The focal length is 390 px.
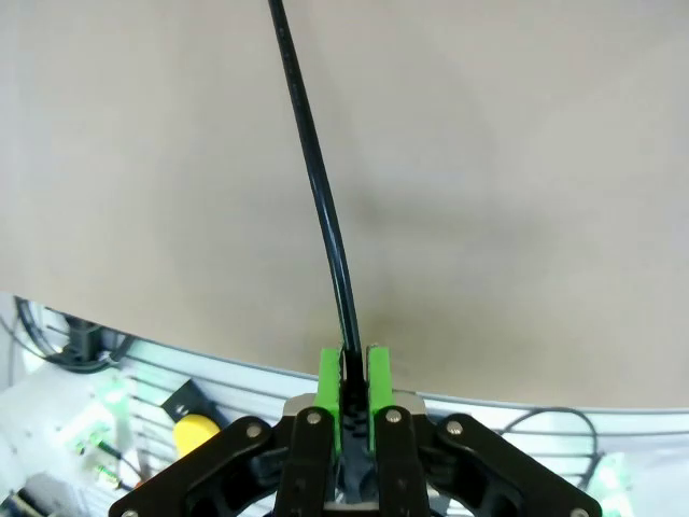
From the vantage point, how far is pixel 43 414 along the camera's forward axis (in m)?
0.351

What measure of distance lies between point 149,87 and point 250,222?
4.58 inches

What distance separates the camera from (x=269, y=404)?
40.1cm

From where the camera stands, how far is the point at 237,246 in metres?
0.220

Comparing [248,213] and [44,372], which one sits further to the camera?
[44,372]

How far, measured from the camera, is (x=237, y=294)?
22.5 centimetres

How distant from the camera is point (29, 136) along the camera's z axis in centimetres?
23.7

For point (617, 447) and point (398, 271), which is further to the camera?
point (617, 447)

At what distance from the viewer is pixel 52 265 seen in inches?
9.89

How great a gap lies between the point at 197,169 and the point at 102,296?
0.122 meters

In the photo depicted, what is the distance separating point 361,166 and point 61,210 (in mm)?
228

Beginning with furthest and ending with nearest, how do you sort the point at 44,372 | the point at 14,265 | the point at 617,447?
1. the point at 44,372
2. the point at 617,447
3. the point at 14,265

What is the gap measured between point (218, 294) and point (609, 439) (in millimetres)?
433

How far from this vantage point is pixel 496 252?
196 millimetres

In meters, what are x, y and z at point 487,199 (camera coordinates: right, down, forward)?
(0.074, -0.035, 0.192)

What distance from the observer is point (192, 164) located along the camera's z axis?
21.6 cm

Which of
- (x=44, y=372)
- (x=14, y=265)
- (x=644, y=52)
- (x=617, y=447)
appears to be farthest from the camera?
(x=44, y=372)

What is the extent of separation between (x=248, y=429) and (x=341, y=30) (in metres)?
0.197

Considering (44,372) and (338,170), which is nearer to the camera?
(338,170)

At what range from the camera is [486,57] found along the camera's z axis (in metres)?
0.177

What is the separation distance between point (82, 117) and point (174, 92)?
87mm

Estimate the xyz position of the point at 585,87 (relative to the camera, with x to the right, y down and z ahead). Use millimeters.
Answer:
(132, -98, 170)

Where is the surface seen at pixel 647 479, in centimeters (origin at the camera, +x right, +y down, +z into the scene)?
(38.6, 27.1, 33.1)
